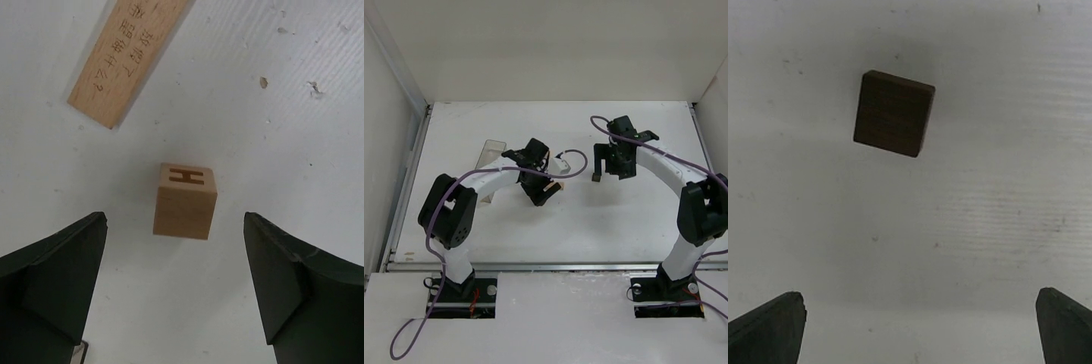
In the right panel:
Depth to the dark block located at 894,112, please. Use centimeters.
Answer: 18
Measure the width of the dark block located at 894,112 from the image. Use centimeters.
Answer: 3
